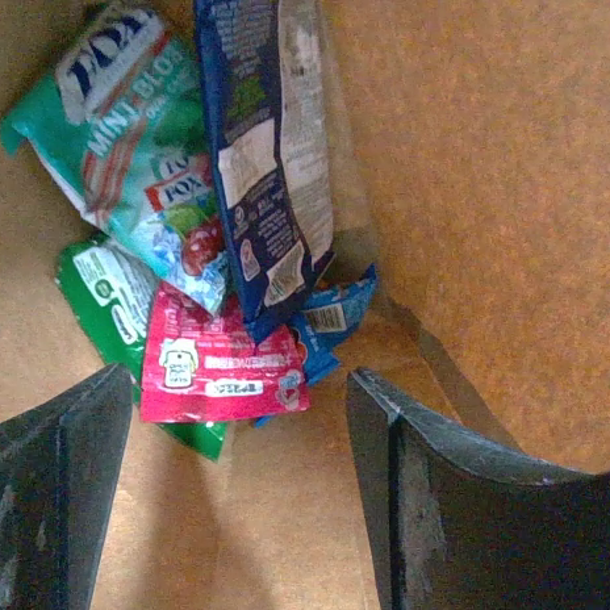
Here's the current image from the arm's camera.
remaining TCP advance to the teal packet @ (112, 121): 131 mm
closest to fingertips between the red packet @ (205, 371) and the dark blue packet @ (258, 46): the red packet
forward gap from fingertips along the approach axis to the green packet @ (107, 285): 92 mm
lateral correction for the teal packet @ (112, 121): left
